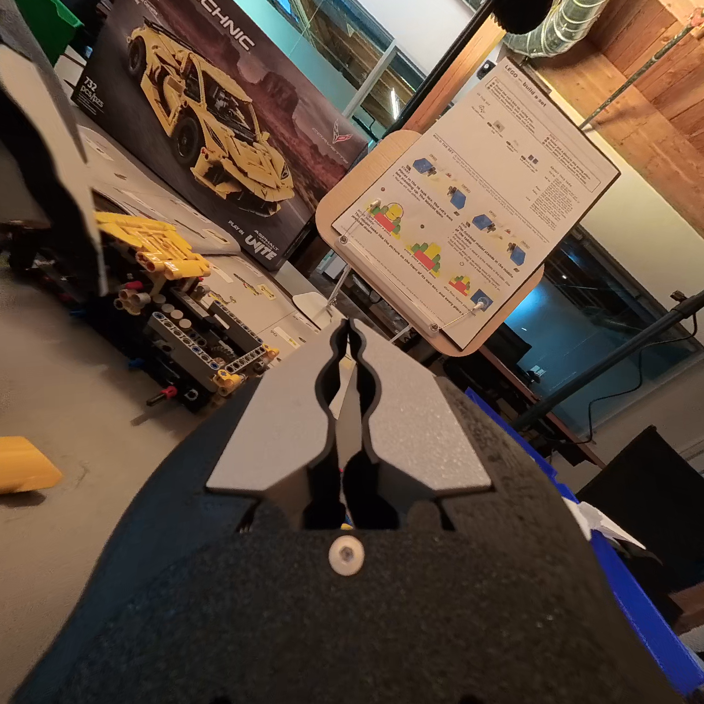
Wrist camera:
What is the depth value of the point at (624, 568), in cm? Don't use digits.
thirty-four centimetres
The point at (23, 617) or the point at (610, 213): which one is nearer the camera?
the point at (23, 617)
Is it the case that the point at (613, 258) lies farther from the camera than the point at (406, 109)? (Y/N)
Y
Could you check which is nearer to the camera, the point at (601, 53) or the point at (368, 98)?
the point at (601, 53)
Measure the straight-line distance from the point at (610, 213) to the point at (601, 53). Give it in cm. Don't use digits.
one hundred forty-six centimetres
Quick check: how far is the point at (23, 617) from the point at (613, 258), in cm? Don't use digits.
four hundred fifty centimetres
